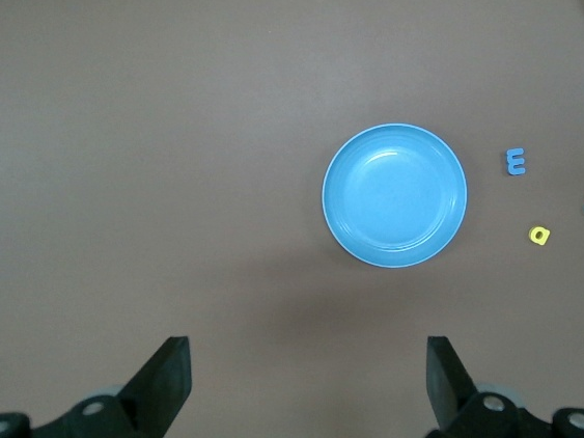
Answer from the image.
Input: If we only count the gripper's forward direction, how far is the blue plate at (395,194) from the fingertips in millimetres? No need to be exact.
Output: Roughly 404 millimetres ahead of the tips.
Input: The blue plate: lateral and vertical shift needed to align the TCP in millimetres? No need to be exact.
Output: 94 millimetres to the right and 25 millimetres up, roughly.
